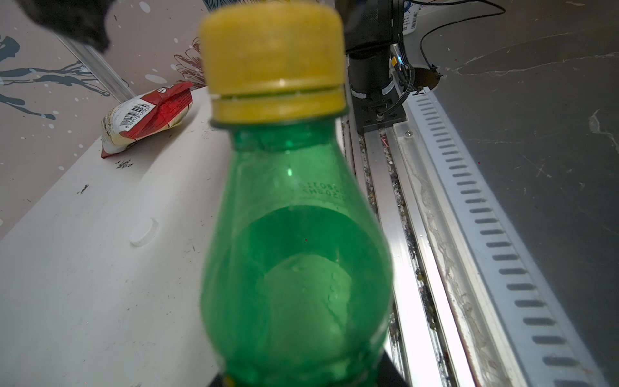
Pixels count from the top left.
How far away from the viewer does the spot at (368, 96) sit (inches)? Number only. 14.2
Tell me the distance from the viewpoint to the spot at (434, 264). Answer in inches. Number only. 7.8
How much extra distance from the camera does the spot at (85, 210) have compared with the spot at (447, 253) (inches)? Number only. 8.7
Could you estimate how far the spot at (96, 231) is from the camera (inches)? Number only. 14.6
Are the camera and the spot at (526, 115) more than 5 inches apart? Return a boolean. True
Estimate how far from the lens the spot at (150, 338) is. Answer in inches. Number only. 9.0
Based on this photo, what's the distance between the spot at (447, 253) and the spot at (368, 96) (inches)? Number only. 10.1
